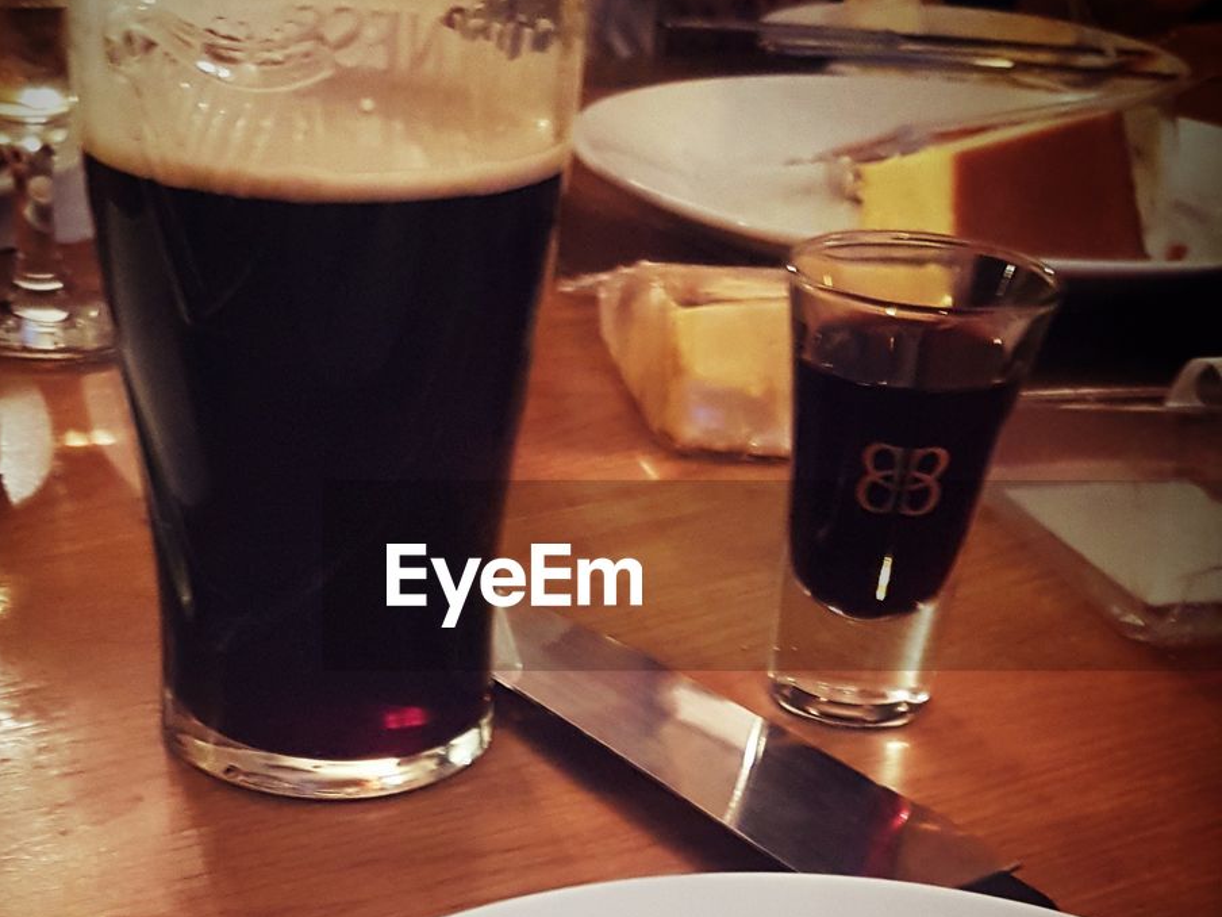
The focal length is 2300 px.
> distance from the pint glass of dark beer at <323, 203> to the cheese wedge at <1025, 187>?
0.280m
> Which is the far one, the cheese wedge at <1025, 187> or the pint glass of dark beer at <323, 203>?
the cheese wedge
